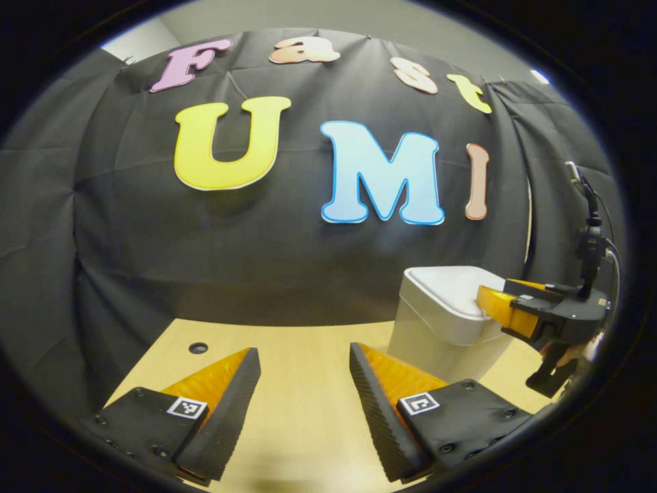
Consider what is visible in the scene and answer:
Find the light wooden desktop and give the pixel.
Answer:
[287,356]

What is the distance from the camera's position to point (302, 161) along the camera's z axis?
514mm

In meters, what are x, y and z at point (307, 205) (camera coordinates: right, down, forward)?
(-0.051, -0.117, 0.537)

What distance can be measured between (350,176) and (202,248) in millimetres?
445

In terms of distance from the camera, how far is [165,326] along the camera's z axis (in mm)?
519

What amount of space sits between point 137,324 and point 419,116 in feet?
4.16

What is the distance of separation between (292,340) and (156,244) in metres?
0.50

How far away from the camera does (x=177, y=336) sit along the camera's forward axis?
1.473 feet

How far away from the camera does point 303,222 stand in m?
0.54

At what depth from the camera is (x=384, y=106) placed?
53.0 centimetres

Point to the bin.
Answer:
(445, 329)

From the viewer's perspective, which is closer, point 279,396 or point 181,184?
point 279,396

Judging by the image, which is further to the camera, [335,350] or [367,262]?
[367,262]

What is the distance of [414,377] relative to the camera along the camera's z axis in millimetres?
90

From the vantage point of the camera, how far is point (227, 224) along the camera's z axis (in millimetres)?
506

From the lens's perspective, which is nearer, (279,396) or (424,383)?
(424,383)

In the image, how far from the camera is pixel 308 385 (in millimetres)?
377

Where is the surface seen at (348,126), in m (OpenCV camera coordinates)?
(0.066, -0.372, 0.509)

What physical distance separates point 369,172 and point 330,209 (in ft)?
0.51
